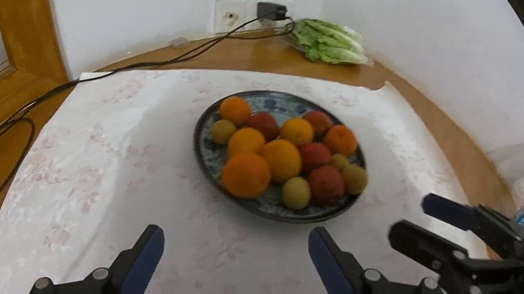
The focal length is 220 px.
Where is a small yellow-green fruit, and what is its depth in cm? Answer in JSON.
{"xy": [222, 129], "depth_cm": 20.4}
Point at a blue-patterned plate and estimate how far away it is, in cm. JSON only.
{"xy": [285, 106], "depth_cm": 26.5}
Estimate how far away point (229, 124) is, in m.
0.206
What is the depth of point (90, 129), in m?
0.226
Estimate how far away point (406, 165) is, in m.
0.235
